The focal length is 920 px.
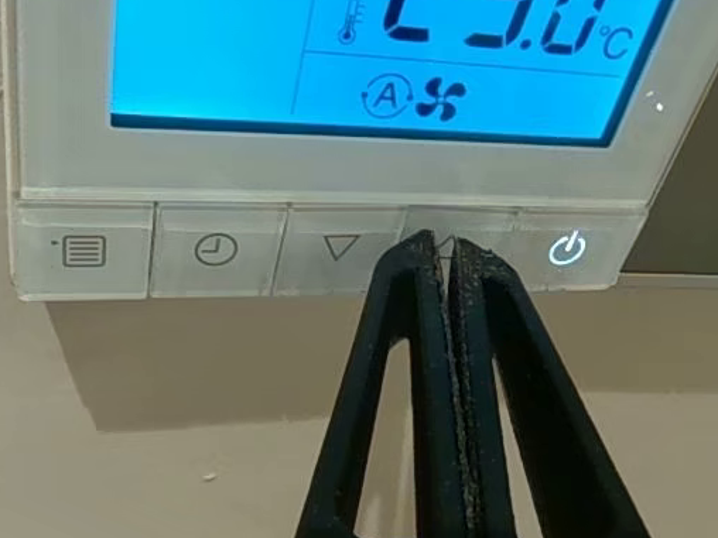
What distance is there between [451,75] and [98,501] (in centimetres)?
10.9

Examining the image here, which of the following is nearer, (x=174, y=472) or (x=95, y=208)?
(x=95, y=208)

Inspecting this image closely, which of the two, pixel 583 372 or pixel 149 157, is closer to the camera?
pixel 149 157

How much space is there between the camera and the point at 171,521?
0.602 ft

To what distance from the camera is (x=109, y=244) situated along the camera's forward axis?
0.117m

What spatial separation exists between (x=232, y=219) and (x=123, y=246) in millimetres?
14

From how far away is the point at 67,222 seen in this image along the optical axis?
11.3 centimetres

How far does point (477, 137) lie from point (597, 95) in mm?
17

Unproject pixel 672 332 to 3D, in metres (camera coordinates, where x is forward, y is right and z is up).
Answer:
(0.190, 0.065, -0.013)

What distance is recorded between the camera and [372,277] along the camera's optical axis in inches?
5.20

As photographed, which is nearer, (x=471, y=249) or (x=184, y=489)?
(x=471, y=249)

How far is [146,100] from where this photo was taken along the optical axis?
106 mm

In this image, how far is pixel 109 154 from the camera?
0.109 m

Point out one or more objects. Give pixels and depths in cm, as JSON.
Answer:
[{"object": "buttons", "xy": [325, 252], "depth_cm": 12.7}]

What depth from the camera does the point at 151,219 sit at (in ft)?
0.382

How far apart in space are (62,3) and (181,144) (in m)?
0.022

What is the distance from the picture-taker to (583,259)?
0.464 feet

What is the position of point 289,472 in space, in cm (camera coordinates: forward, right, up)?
(18.4, -1.4, -4.1)
